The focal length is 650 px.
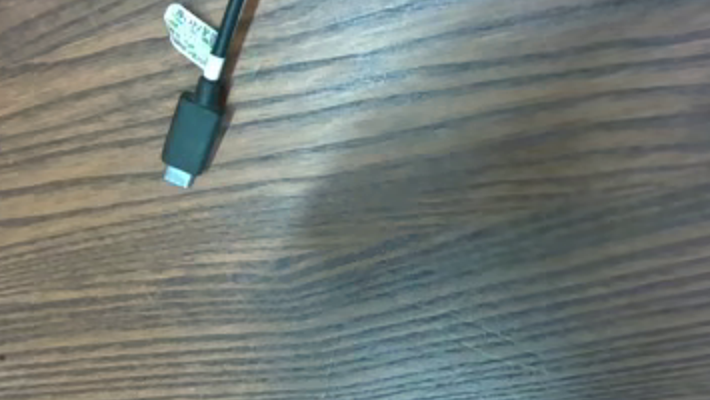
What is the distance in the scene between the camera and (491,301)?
17.9cm

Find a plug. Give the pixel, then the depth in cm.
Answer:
[191,139], 17.3 cm

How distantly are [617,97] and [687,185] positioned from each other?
0.027 m

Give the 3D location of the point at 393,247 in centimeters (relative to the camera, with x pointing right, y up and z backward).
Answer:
(1.0, -1.3, -18.0)

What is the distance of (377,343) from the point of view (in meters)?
0.187

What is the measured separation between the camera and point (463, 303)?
18.0 cm

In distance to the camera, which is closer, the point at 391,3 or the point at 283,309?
the point at 391,3

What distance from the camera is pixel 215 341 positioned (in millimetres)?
195

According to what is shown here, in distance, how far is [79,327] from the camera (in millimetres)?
202

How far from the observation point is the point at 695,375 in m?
0.175

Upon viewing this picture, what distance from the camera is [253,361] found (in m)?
0.195

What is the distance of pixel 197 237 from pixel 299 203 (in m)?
0.033

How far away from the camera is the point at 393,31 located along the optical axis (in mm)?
167

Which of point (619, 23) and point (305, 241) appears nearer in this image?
point (619, 23)

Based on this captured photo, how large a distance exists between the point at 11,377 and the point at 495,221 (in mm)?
171

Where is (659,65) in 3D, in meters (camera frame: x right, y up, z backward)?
(0.069, 0.031, -0.160)

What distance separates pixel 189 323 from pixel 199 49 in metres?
0.082
